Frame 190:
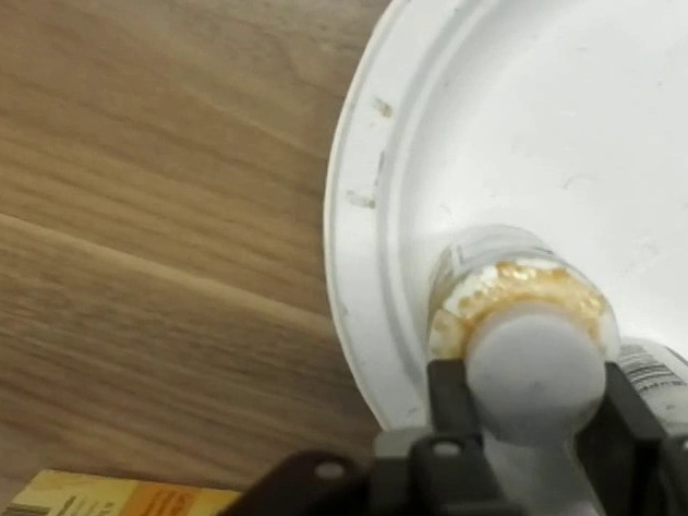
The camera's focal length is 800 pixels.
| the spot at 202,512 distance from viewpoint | 25 centimetres |
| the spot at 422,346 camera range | 23 centimetres |
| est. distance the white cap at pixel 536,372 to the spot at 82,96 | 17 centimetres |
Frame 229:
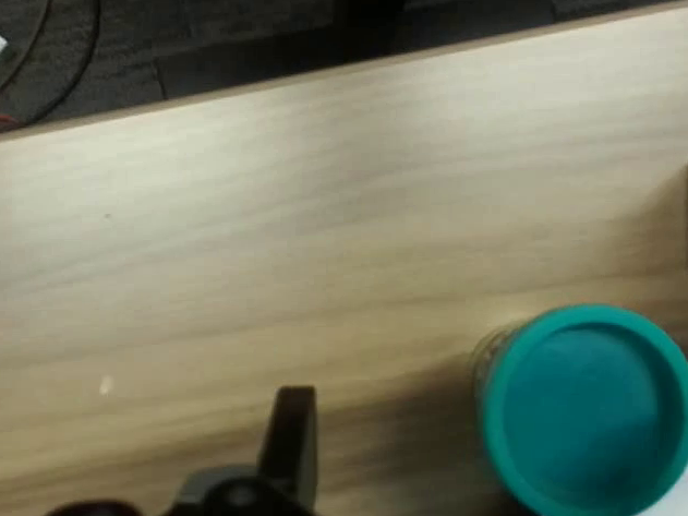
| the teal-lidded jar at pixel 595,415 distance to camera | 18 centimetres |
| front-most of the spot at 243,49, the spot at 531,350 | the spot at 531,350 |
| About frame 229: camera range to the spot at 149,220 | 23 centimetres |
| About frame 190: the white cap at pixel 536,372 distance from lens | 15 centimetres |
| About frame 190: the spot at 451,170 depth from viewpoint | 24 centimetres |
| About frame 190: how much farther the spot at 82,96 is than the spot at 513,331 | 10 centimetres |
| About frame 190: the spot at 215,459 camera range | 27 centimetres |
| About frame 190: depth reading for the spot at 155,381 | 26 centimetres |
